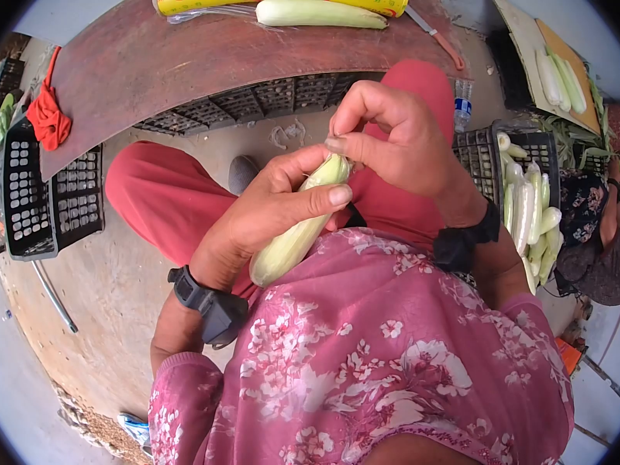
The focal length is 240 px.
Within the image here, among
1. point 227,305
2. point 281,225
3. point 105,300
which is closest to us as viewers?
point 281,225

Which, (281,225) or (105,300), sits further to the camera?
(105,300)

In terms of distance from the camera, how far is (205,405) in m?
0.158

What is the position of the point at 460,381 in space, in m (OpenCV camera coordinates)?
(0.099, 0.097, 0.110)

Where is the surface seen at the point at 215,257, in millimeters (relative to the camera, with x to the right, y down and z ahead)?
(-88, 23, 208)

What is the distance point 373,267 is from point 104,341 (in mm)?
1242

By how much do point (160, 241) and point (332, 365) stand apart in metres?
0.268

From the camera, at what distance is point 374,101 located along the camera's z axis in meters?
0.137

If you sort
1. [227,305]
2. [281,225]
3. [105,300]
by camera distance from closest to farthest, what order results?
1. [281,225]
2. [227,305]
3. [105,300]

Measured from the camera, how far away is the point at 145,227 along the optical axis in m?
0.259

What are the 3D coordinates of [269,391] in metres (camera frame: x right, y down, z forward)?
(-0.031, 0.121, 0.151)

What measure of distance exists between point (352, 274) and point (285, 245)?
71 millimetres

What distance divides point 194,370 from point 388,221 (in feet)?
1.075

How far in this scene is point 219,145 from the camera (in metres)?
0.591

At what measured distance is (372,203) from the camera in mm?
367

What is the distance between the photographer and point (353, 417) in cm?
11.4

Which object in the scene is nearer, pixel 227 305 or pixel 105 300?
pixel 227 305

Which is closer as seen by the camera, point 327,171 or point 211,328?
point 327,171

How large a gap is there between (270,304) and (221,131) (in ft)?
1.790

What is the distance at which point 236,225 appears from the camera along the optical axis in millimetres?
189

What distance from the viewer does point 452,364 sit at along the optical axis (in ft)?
0.398

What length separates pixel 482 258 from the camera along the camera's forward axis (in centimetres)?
22.7

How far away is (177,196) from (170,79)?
217 mm
